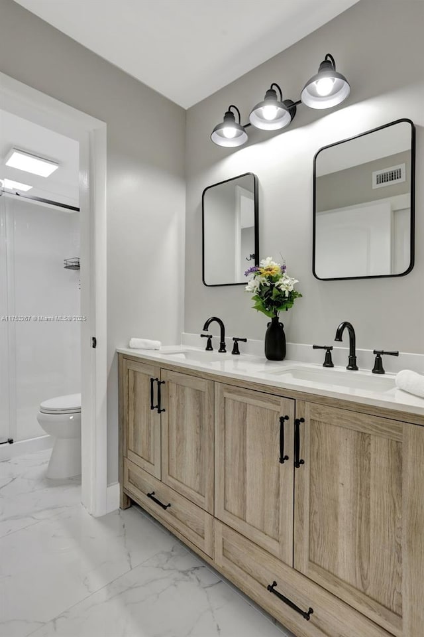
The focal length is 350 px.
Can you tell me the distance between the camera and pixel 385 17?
1.53 m

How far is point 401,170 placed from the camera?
1479mm

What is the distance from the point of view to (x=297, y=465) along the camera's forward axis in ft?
3.92

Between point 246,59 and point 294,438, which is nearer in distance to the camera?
point 294,438

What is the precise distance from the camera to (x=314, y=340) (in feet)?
5.86

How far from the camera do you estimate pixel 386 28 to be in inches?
60.2

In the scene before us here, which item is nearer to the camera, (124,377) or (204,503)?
(204,503)

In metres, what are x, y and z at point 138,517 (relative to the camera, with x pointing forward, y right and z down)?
(2.03, -0.43, 1.15)

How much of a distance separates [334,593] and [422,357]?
90 centimetres

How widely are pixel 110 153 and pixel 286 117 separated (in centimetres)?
103

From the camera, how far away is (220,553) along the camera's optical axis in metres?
1.49

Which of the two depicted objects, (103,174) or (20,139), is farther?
(20,139)

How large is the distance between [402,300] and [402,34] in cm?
113

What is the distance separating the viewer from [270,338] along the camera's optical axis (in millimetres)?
1828

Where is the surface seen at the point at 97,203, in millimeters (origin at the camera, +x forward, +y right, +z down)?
(2021, -661, -664)

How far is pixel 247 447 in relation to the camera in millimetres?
1375

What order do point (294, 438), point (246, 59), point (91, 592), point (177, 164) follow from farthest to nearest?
point (177, 164) > point (246, 59) > point (91, 592) > point (294, 438)

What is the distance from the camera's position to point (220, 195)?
226 cm

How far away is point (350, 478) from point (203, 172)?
6.69ft

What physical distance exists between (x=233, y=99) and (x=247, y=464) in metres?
2.11

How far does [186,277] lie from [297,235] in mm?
924

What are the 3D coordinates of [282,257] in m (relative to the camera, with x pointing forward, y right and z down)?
(1.93, 0.39, -0.34)

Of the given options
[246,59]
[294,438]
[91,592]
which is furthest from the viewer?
[246,59]
